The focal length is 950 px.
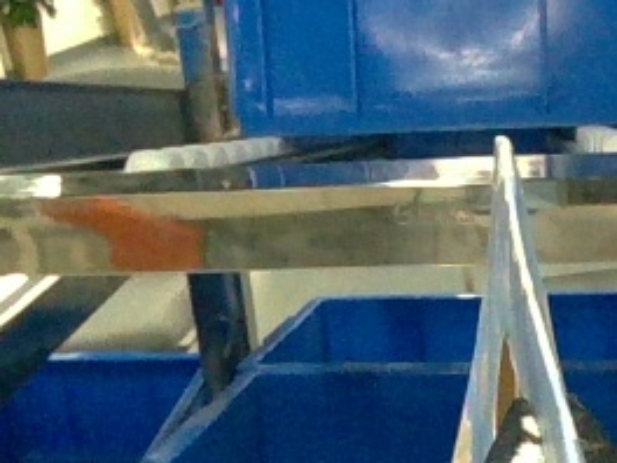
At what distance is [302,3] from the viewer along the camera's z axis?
68.4cm

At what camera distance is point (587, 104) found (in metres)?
0.65

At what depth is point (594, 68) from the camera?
643mm

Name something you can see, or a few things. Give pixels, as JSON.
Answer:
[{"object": "shelves", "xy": [459, 216]}]

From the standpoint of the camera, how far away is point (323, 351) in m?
1.21

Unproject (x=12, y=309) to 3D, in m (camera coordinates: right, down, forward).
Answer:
(-0.243, 0.065, 0.836)

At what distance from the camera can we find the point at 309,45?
0.69 m

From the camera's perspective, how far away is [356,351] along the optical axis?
47.86 inches

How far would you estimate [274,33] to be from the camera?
27.39 inches

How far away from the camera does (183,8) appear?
3.545ft
